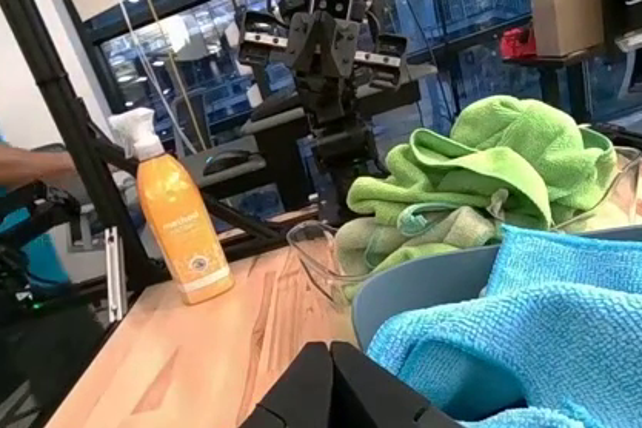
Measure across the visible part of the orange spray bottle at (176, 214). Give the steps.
Actual size ≈ 25.4 cm
Endpoints: (133, 109), (210, 297)
Size in pixels = √((210 - 133)² + (297 - 109)²) = 203 px
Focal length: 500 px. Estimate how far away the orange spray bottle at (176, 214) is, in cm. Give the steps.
Distance = focal length × actual size / size in pixels = 500 × 25.4 / 203 = 62.6 cm
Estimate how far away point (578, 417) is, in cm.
14.5
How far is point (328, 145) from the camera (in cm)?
70.0
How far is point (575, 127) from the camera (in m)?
0.382
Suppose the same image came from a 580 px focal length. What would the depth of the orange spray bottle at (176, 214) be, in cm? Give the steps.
Distance = focal length × actual size / size in pixels = 580 × 25.4 / 203 = 72.6 cm
